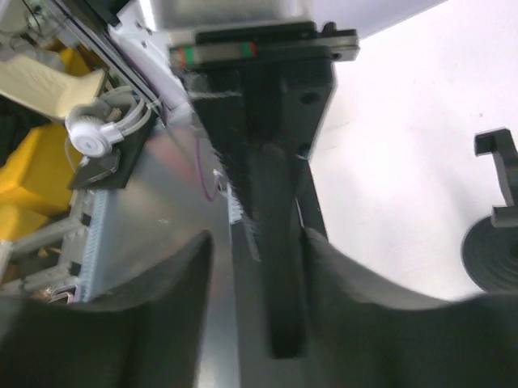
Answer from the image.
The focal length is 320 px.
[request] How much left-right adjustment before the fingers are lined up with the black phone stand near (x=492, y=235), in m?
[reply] 0.29 m right
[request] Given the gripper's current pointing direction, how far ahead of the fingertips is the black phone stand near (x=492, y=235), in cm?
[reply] 13 cm
